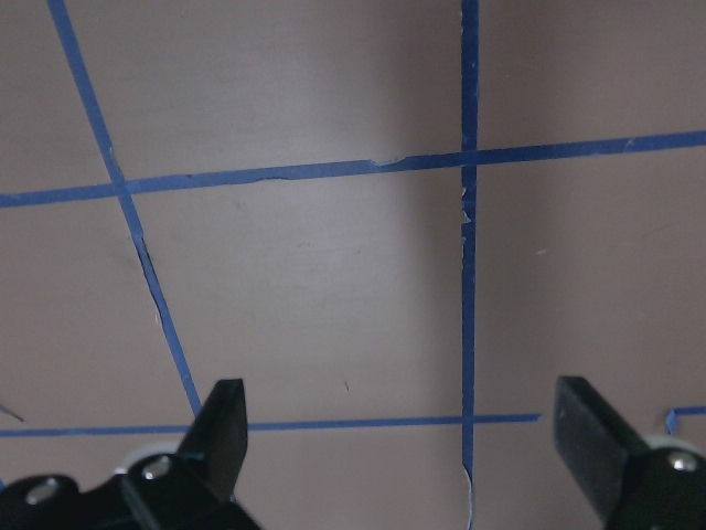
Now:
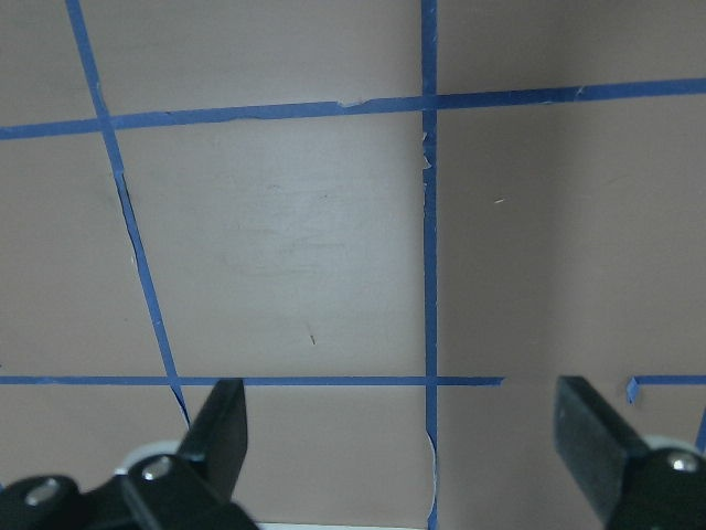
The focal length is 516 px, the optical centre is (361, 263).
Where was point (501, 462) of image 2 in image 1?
[536, 488]
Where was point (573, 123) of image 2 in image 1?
[621, 174]
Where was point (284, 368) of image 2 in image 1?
[317, 413]
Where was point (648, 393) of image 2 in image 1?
[685, 423]
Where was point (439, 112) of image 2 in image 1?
[479, 167]
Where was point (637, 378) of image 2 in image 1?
[676, 409]
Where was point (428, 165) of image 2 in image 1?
[467, 219]
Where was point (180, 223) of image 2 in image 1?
[205, 283]
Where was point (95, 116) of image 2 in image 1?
[109, 181]
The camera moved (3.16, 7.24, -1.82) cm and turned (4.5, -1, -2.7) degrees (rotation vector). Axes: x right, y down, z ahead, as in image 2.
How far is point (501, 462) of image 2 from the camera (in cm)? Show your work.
Match in image 1: (536, 488)
Lens distortion: small
Corrected for the turn = (536, 488) rotated by (-4.5, 1, 2.7) degrees = (541, 548)
Disparity in y = 548 - 462 = 86 px
Pixels from centre = 548 - 263 = 285 px
Depth = (focal length × move down - pixels from centre × move ahead) / disparity = (516 × 7.24 - 285 × (-1.82)) / 86 = (3735.84 - (-518.7)) / 86 = 4254.54 / 86 = 49.5 cm
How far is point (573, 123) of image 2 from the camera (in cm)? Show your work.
Match in image 1: (621, 174)
Lens distortion: small
Corrected for the turn = (621, 174) rotated by (-4.5, 1, 2.7) degrees = (633, 227)
Disparity in y = 227 - 123 = 104 px
Pixels from centre = 227 - 263 = -36 px
Depth = (focal length × move down - pixels from centre × move ahead) / disparity = (516 × 7.24 - (-36) × (-1.82)) / 104 = (3735.84 - 65.52) / 104 = 3670.32 / 104 = 35.3 cm
